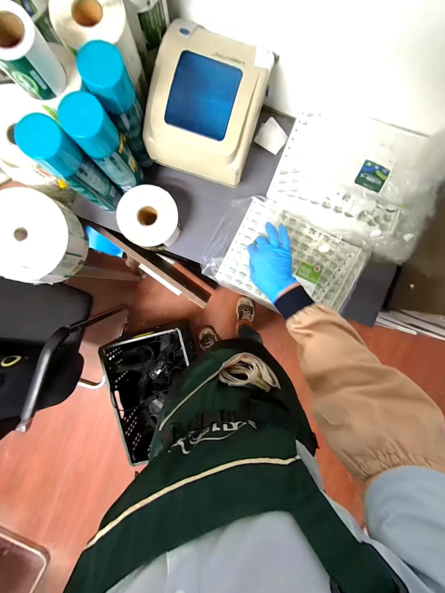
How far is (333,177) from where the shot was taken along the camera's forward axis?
49.8 cm

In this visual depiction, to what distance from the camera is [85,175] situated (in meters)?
0.406

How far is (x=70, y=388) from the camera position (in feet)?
2.981

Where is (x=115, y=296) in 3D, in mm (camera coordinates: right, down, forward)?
(-638, 1, 1367)

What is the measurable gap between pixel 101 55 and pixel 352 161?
1.562 ft

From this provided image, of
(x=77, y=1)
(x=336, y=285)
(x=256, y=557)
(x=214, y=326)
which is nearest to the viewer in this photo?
(x=256, y=557)

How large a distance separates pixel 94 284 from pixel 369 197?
1289 mm

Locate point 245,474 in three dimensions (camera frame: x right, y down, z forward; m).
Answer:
(0.023, 0.174, 0.223)

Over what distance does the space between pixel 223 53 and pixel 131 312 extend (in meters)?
1.257

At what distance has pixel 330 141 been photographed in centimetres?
49.9

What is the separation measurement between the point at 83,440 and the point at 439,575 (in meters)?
1.782

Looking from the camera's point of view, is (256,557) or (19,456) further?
(19,456)

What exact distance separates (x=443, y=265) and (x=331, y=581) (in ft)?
2.193

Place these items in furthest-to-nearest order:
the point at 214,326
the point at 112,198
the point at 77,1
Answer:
the point at 214,326, the point at 112,198, the point at 77,1

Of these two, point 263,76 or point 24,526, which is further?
point 24,526

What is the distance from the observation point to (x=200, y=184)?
55.8cm

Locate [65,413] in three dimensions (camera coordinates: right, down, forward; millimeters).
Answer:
(-969, 723, 1407)

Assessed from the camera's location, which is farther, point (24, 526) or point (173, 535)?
point (24, 526)

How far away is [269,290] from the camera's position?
444 millimetres

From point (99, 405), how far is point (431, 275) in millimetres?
1685

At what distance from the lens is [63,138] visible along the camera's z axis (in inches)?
13.02

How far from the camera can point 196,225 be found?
1.888 feet

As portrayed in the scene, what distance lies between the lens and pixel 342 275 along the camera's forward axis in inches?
22.03
